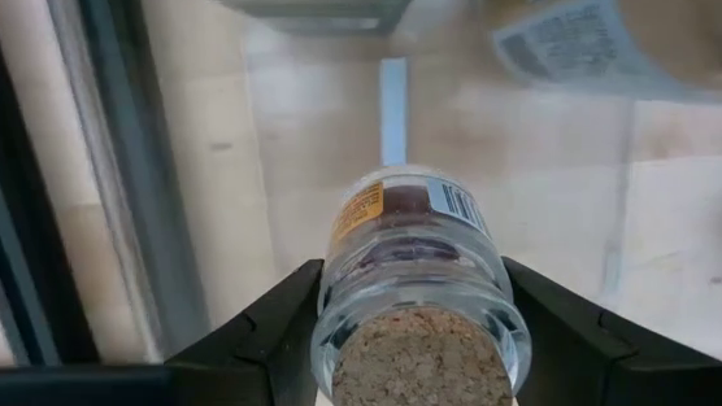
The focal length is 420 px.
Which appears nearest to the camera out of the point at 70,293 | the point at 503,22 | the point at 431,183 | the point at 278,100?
the point at 431,183

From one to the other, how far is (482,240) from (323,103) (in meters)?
0.094

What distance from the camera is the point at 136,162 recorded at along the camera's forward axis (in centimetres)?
15.9

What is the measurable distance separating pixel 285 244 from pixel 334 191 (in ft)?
0.104

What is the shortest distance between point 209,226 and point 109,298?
5.5 centimetres

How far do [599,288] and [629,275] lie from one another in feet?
0.044

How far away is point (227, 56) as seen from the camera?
0.155 m

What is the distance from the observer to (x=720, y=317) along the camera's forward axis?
18.3 cm

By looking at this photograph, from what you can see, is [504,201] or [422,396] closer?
[422,396]

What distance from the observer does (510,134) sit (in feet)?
0.522

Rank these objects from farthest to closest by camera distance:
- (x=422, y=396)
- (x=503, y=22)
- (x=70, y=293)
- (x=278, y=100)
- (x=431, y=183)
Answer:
1. (x=70, y=293)
2. (x=278, y=100)
3. (x=503, y=22)
4. (x=431, y=183)
5. (x=422, y=396)

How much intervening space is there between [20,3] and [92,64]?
3.4cm

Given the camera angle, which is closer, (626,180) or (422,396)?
(422,396)

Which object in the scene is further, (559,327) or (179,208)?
(179,208)

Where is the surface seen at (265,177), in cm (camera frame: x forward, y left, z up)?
(16.8, 3.8, 1.0)

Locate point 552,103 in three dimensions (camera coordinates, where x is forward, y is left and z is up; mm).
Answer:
(155, -71, 37)

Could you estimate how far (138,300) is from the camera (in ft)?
0.563

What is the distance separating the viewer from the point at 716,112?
15.4 cm

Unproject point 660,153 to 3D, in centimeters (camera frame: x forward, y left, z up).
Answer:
(16.0, -11.6, 1.9)

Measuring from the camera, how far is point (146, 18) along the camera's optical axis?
0.501 feet

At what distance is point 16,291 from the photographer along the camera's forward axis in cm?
17.0

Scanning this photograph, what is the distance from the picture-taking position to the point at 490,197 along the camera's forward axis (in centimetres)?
16.8

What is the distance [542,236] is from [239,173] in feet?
0.413
